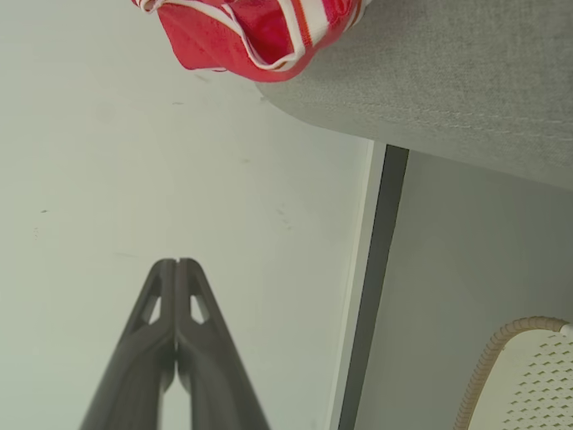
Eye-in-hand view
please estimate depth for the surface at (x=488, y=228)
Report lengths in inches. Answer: 23.4in
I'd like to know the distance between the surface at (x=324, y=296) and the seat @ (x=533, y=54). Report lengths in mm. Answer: 646mm
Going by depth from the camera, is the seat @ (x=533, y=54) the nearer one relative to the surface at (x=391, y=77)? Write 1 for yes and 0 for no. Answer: 1
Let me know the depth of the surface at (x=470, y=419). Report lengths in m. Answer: 0.451m
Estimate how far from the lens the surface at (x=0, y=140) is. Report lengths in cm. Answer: 50.5cm
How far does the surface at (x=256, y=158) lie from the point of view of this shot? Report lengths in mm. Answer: 643mm
